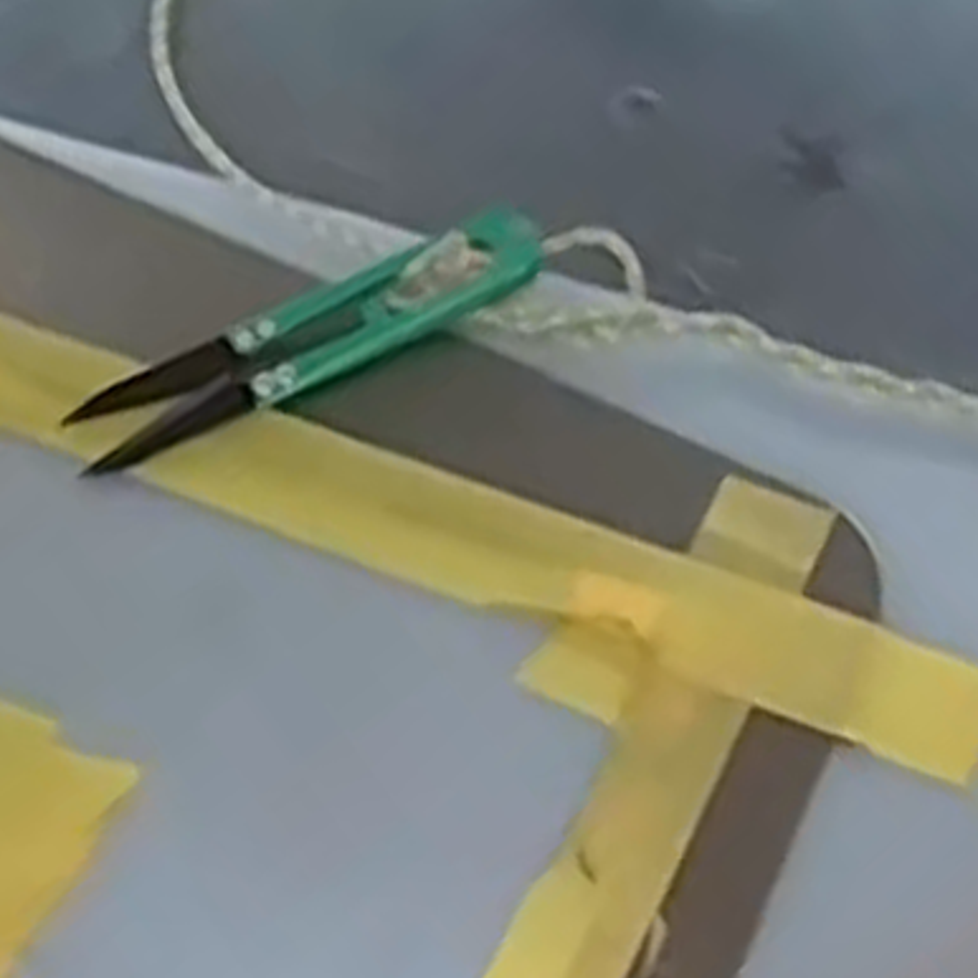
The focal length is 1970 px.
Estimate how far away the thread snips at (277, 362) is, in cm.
42.4
